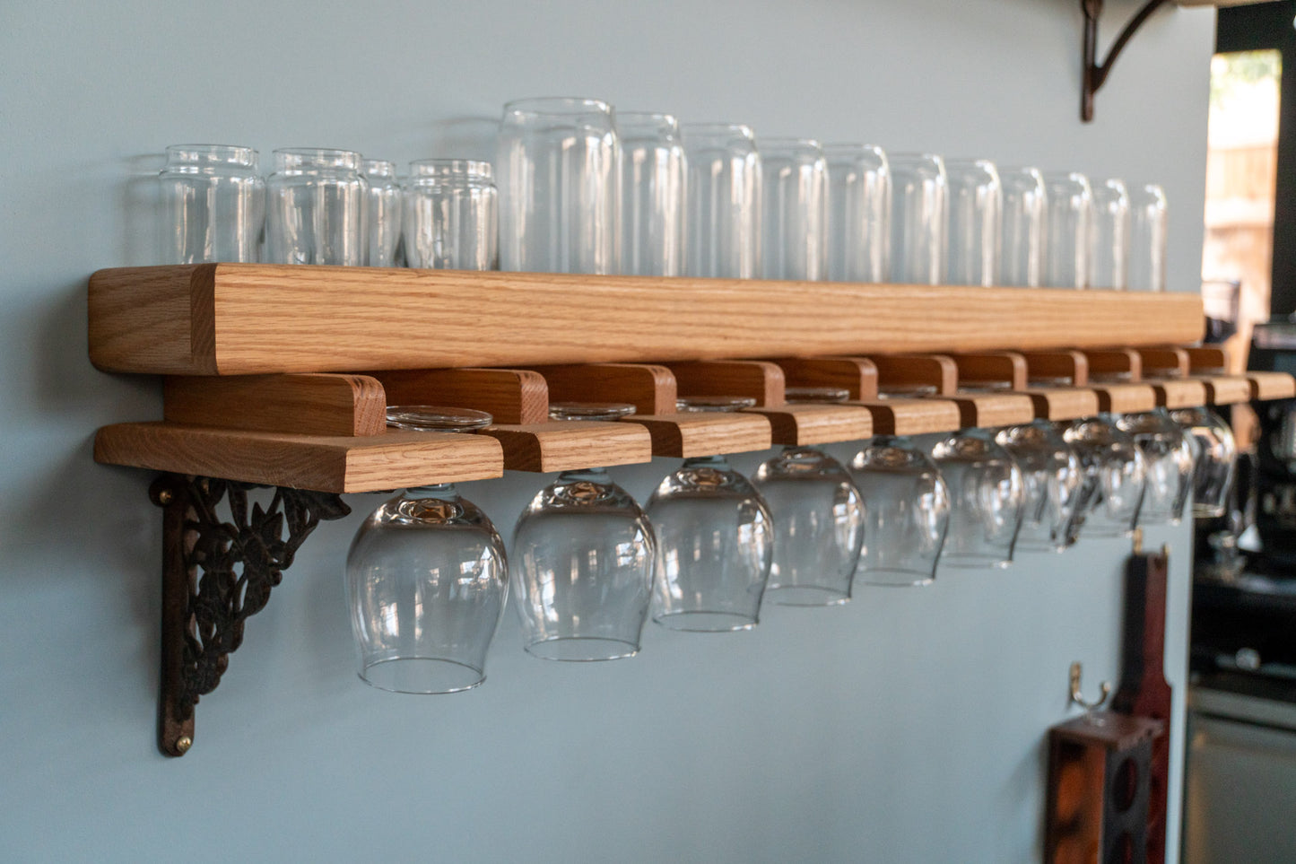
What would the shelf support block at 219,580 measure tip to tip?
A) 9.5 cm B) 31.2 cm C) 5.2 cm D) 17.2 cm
D
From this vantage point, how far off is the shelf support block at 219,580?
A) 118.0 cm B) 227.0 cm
A
